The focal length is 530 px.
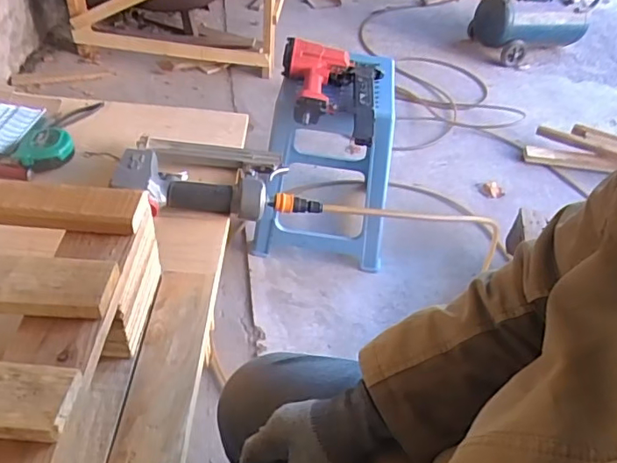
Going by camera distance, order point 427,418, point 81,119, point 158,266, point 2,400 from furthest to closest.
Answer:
point 81,119 > point 158,266 > point 427,418 > point 2,400

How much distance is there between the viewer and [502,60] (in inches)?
100.75

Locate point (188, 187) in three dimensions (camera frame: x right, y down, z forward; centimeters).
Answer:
(-15.7, -5.8, 70.1)

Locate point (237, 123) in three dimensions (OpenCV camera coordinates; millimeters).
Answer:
(-118, -179, 886)

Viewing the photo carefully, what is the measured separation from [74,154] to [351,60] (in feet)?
2.495

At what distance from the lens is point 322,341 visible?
130.8 cm

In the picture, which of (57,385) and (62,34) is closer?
(57,385)

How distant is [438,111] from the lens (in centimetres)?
207.7

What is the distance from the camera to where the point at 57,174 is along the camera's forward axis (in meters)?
0.744

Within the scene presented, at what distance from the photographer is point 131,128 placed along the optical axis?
828 mm

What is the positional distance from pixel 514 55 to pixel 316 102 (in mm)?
1831

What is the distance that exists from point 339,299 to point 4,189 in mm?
980

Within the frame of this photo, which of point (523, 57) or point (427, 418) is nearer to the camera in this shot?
point (427, 418)

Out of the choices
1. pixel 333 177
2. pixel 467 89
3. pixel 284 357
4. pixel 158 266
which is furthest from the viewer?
pixel 467 89

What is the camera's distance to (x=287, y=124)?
4.218 ft

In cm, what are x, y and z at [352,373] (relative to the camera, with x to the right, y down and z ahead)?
(5.3, 16.8, 63.4)

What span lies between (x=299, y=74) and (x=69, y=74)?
106.2 cm

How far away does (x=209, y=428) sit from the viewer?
1.133 m

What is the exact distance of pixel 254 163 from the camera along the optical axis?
78.2 centimetres

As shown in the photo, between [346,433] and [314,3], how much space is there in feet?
8.285

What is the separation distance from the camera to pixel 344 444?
19.75 inches

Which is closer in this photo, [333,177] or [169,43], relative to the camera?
[333,177]

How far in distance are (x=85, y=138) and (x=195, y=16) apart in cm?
149.4
